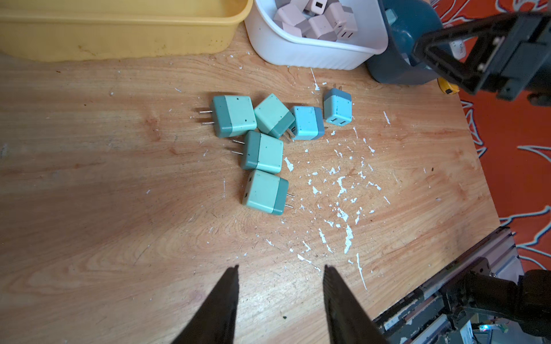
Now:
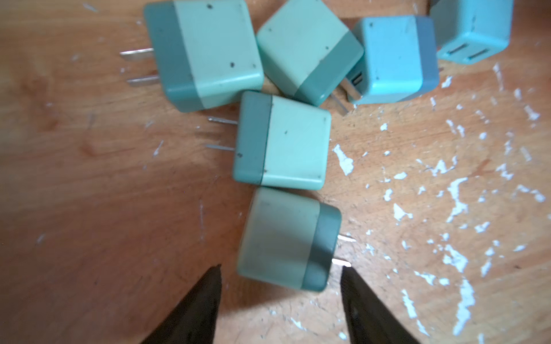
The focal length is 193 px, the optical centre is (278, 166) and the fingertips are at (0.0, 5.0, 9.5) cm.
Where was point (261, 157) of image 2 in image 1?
[256, 156]
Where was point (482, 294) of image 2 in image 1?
[356, 233]
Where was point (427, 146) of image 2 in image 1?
[326, 160]
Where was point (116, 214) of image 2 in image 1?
[184, 182]
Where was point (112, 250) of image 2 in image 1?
[182, 200]
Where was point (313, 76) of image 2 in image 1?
[276, 127]
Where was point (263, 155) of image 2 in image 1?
[257, 155]
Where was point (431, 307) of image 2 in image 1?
[333, 238]
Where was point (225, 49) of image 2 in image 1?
[243, 114]
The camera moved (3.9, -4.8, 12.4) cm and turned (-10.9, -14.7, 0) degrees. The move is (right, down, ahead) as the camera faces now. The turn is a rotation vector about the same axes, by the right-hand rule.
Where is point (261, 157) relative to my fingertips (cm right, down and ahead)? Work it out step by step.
Match in image 1: (256, 156)
Lens distortion: small
With the camera's turn undone = (256, 156) rotated by (10.9, 14.7, 0) degrees = (306, 118)
Disparity in x = 306 - 261 = 45 px
Pixels from centre = 306 - 278 = 28 px
Depth = (focal length * move right - pixels from centre * move ahead) / disparity = (193 * 3.9 - 28 * 12.4) / 45 = (752.7 - 347.2) / 45 = 405.5 / 45 = 9.0 cm
Right of the camera = (x - centre x) * depth / focal length = (261 - 278) * 9.0 / 193 = -0.8 cm
Down from the camera = (y - centre y) * depth / focal length = (157 - 166) * 9.0 / 193 = -0.4 cm
Offset = (right, down, depth) - fingertips = (-0.8, -0.4, 9.0) - (0.0, 5.0, 9.5) = (-0.8, -5.4, -0.5) cm
Between the fingers? no
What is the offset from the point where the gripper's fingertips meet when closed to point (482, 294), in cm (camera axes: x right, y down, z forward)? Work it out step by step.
Match in image 1: (356, 233)
Lens distortion: small
With the camera's turn undone = (356, 233) rotated by (10.9, 14.7, 0) degrees = (416, 201)
Disparity in y = 201 - 294 = -93 px
Pixels from centre = 201 - 166 = 35 px
Depth = (focal length * move down - pixels from centre * move ahead) / disparity = (193 * (-4.8) - 35 * 12.4) / (-93) = (-926.4 - 434) / (-93) = -1360.4 / (-93) = 14.6 cm
Right of the camera ~ 15.5 cm
Down from the camera ~ 9.1 cm
Offset = (right, down, depth) - fingertips = (15.5, 9.1, 14.6) - (0.0, 5.0, 9.5) = (15.5, 4.1, 5.1) cm
Between the fingers? no
